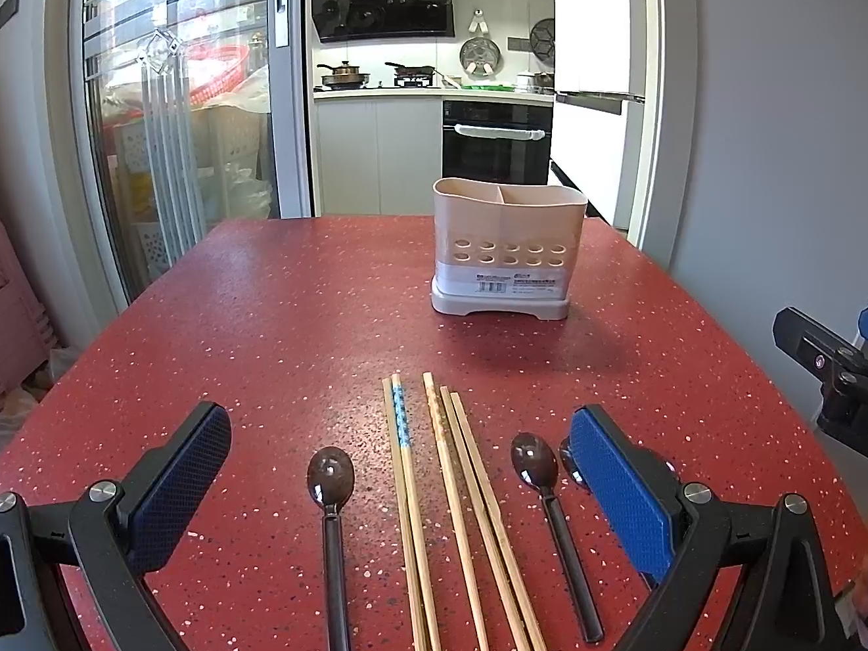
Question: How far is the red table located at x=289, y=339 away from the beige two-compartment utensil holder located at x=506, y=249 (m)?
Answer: 0.234 metres

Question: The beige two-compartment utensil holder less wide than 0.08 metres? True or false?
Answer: False

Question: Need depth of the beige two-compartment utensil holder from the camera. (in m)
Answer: 0.390 metres

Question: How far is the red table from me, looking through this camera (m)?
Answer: 0.396 metres

